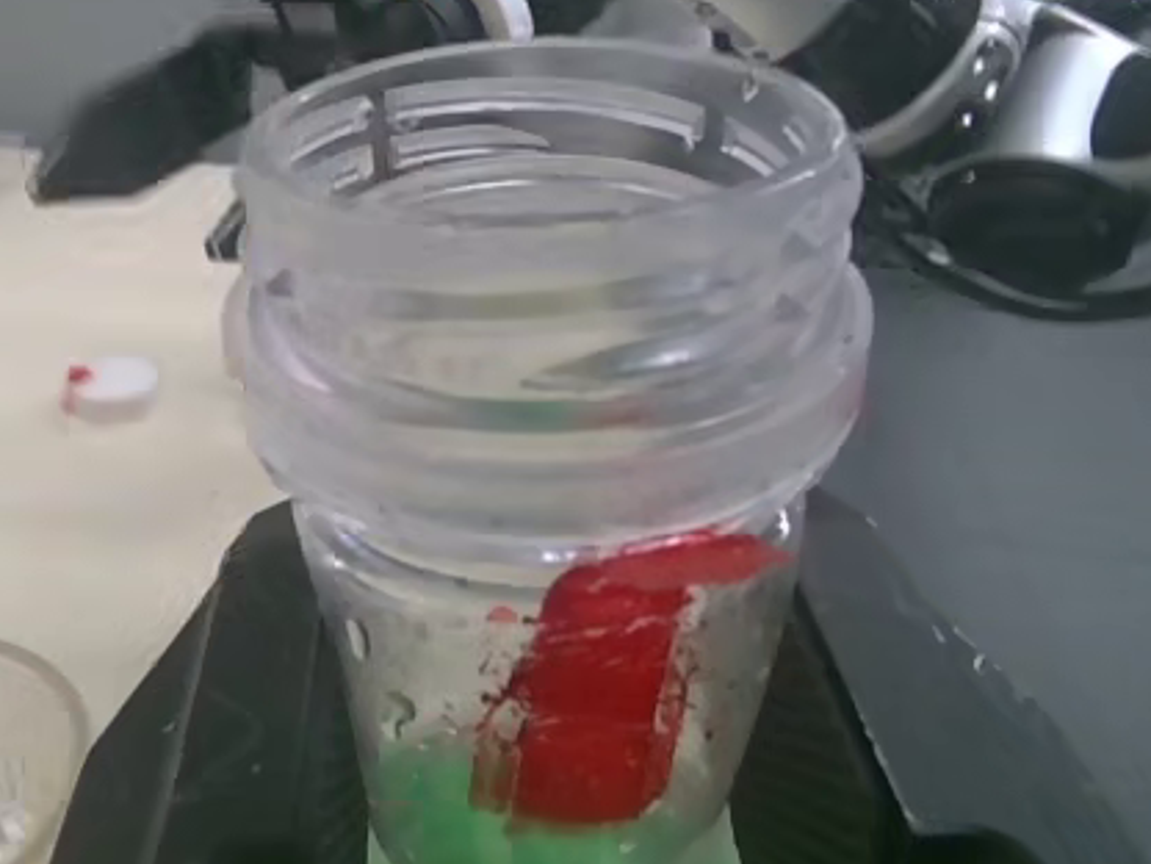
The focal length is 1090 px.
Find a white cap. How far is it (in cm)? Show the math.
Position in the image: (112, 383)
Endpoints: (62, 390), (156, 390)
Size in pixels = 156 - 62 = 94 px
Actual size ≈ 3.7 cm
Depth = focal length × actual size / size in pixels = 1090 × 3.7 / 94 = 42.9 cm
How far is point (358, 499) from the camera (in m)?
0.06
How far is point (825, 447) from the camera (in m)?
0.06
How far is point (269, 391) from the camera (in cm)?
6.3
